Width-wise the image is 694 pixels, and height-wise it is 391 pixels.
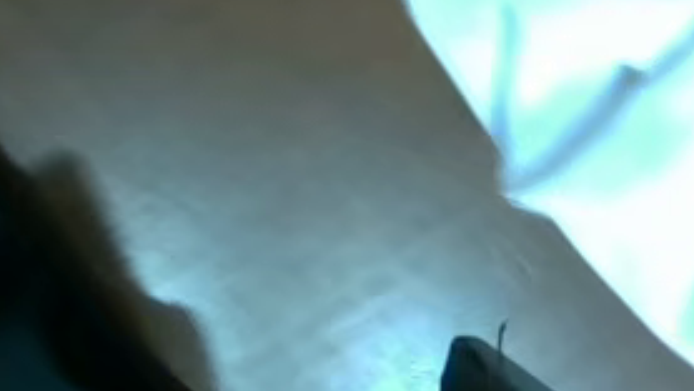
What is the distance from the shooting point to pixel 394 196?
16.0 centimetres

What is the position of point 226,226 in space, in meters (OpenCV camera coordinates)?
(-0.023, 0.006, 0.158)

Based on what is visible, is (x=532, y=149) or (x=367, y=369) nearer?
(x=532, y=149)

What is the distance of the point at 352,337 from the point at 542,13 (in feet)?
0.239

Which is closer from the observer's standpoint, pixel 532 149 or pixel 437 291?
pixel 532 149

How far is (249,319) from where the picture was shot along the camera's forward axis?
0.167 metres

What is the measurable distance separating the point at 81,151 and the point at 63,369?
0.160 feet

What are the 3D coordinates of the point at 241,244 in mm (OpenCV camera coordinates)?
(-21, 10, 160)

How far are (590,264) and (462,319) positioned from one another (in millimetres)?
26

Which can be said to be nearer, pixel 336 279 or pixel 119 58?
pixel 119 58

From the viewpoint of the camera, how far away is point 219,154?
15.2cm

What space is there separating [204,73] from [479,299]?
0.230 feet

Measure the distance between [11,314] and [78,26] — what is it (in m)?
0.062

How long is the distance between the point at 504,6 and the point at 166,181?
6.7cm

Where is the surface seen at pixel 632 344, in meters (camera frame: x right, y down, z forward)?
(0.054, 0.028, 0.179)

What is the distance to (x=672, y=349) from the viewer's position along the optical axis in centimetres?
18.1

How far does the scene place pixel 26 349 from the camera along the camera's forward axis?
0.163m

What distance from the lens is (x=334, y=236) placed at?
16.2 centimetres

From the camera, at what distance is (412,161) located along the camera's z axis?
15.8 centimetres

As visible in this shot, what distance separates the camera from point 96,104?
0.145 m

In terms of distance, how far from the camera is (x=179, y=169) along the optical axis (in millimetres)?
152
